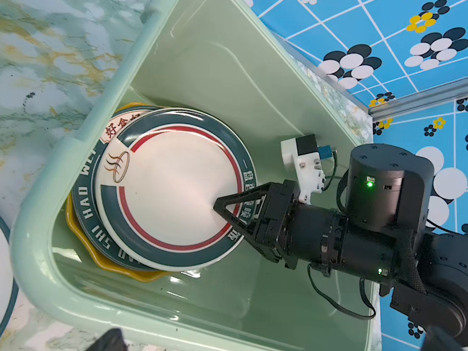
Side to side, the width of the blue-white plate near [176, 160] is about 7 inches.
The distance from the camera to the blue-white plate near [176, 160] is 14 inches.
